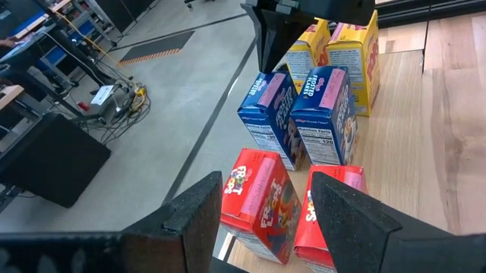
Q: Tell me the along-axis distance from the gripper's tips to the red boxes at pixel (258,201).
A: Approx. 0.077 m.
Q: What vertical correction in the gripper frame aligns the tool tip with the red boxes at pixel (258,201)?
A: Down: 0.062 m.
